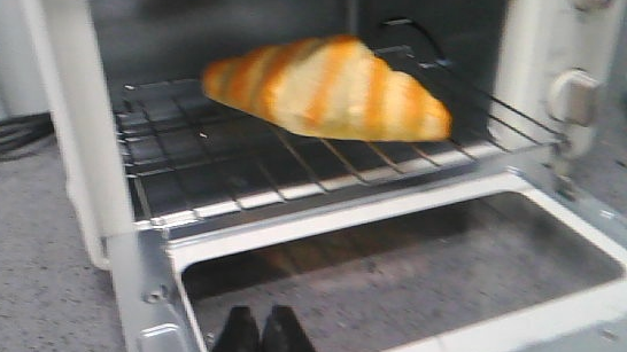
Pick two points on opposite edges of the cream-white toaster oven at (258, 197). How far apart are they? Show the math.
Real size ≈ 30.1 cm
Opposite edges: (70, 197), (589, 197)
Apparent size = 589 − 70 = 519 px
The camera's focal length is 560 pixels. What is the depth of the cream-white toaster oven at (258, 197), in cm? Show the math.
Depth = focal length × real size / apparent size = 560 × 30.1 / 519 = 32.5 cm
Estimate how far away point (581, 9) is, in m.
0.347
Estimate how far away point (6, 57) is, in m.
0.525
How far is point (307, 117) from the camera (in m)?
0.322
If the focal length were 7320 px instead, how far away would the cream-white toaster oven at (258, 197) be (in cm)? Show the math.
Depth = focal length × real size / apparent size = 7320 × 30.1 / 519 = 424.5 cm
